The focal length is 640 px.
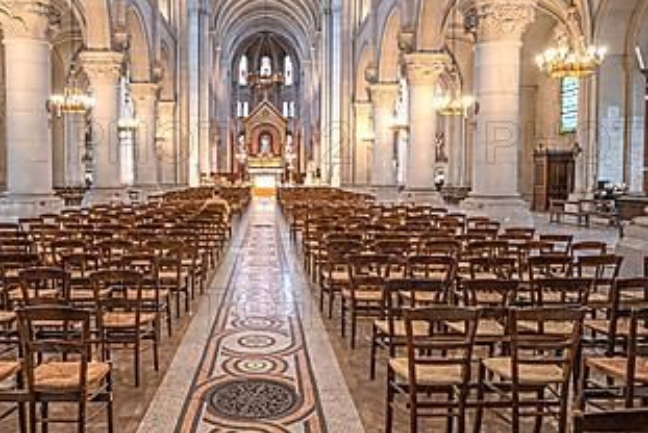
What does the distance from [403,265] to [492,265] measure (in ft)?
2.92

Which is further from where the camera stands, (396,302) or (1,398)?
(396,302)

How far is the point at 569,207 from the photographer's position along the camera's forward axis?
22.2 m

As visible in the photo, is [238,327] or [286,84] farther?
[286,84]

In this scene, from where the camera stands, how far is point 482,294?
24.0 feet

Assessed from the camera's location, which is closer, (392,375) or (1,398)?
(1,398)

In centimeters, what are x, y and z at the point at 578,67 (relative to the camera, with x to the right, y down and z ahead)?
(535, -317, 1398)

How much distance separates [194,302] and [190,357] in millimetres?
2446

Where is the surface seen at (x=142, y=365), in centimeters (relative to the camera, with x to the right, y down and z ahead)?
(-165, 135, 571)

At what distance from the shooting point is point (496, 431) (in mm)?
4474

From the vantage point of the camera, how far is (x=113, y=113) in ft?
62.2

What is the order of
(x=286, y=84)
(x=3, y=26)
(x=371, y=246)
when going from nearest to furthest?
(x=371, y=246) → (x=3, y=26) → (x=286, y=84)

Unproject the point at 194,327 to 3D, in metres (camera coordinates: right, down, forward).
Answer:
(-1.44, 1.23, 6.99)

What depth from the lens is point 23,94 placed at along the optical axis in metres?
12.1

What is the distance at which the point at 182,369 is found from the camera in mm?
5524

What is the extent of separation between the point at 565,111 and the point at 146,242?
21.3 m

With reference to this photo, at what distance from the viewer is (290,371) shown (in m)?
5.54

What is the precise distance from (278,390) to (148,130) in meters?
20.8

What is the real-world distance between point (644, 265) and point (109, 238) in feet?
20.4

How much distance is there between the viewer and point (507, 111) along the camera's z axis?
42.4 feet

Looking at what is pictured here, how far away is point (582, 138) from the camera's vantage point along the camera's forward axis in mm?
21864

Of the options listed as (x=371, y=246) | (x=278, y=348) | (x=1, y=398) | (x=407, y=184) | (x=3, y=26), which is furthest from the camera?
(x=407, y=184)

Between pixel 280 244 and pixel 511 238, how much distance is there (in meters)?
7.07
